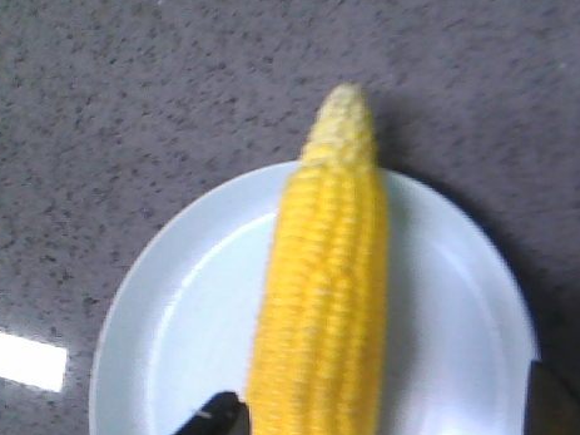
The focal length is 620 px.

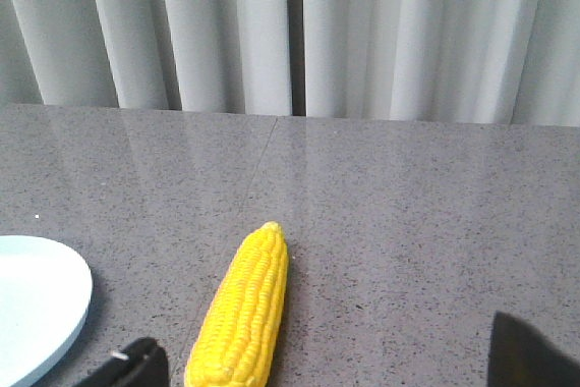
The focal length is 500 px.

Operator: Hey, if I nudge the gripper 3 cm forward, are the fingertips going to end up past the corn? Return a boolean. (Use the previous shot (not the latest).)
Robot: False
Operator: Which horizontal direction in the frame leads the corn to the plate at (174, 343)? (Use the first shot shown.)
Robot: Left
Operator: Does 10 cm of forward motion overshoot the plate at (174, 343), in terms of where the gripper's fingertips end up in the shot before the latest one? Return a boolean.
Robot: False
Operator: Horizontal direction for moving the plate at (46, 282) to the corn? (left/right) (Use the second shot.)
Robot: Right
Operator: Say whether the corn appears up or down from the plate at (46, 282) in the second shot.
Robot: Down
